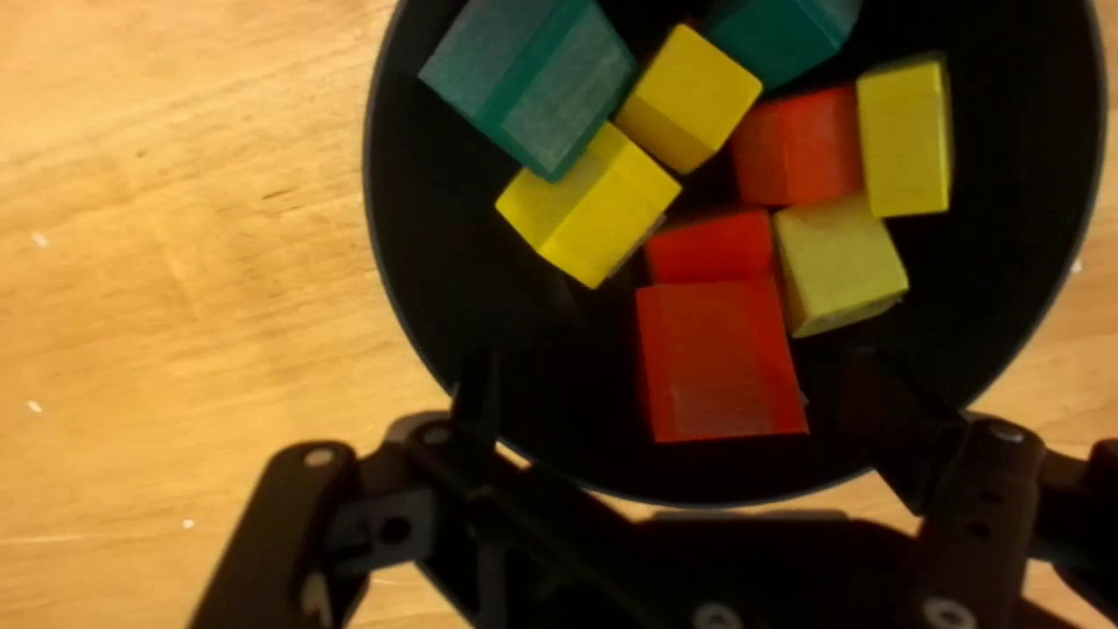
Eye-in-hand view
true width of the bright yellow block located at (693, 97) (centimeters) = 2.8
the yellow-green block located at (840, 260) z distance from camera (centimeters) = 18.2
